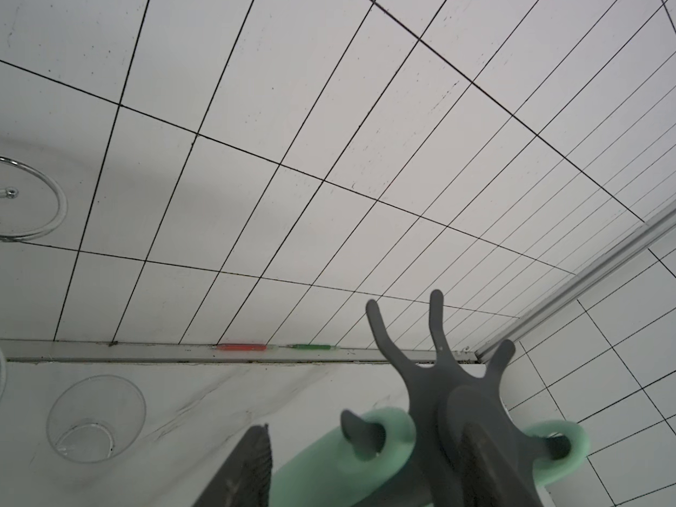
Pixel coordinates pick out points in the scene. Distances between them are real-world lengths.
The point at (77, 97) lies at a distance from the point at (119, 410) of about 30.3 centimeters.
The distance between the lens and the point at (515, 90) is 36.7 centimeters.
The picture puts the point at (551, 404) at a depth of 77.2 centimeters.
